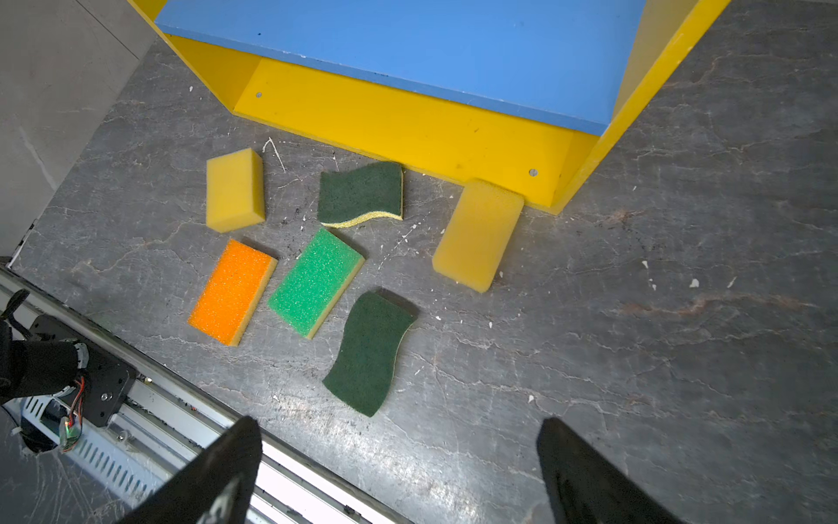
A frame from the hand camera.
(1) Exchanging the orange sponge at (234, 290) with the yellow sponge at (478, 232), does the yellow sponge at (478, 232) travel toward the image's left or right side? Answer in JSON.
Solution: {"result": "left"}
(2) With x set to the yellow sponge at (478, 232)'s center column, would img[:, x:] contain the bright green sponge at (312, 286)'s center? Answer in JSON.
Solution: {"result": "no"}
